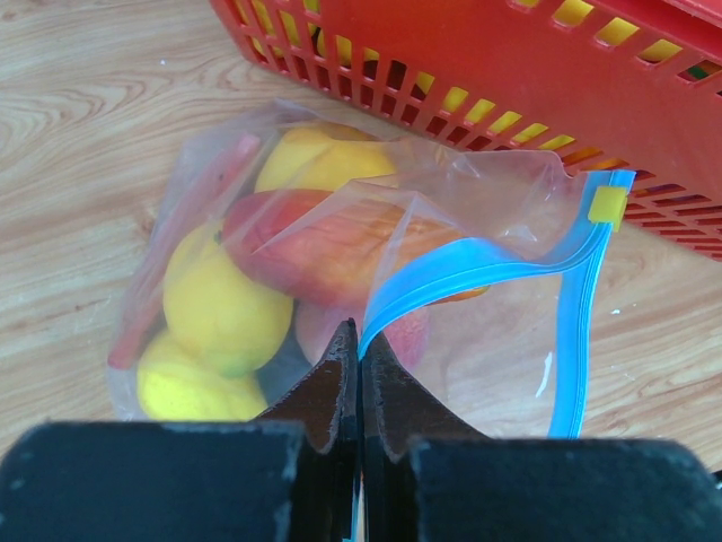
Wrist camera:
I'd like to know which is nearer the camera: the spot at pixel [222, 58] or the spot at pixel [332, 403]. The spot at pixel [332, 403].
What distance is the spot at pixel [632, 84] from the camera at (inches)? 6.8 inches.
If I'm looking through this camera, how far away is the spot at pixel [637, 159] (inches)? 9.0 inches.
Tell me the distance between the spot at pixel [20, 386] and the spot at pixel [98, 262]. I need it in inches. 3.7 inches.
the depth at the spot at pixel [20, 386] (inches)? 12.3 inches.
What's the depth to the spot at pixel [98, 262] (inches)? 12.7 inches.
